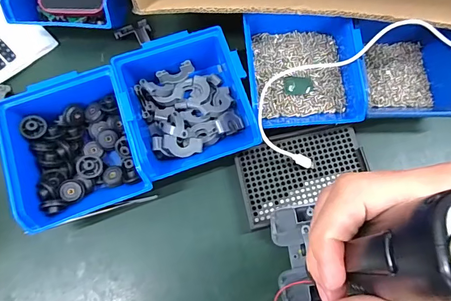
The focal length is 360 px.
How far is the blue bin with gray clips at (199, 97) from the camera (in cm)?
37.8
